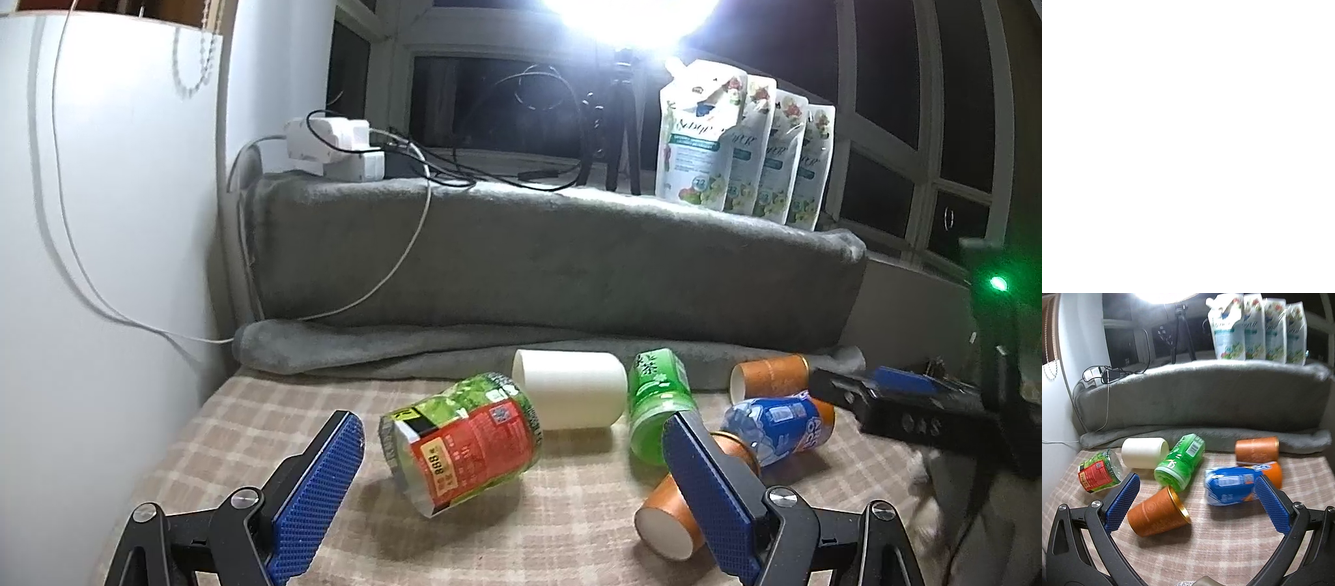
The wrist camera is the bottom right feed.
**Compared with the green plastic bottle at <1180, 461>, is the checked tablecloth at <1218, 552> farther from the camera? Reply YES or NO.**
NO

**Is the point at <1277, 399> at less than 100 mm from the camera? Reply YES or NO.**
NO

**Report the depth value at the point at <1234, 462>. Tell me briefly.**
296 mm from the camera.

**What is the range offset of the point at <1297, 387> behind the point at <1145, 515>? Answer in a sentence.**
That's about 53 mm.

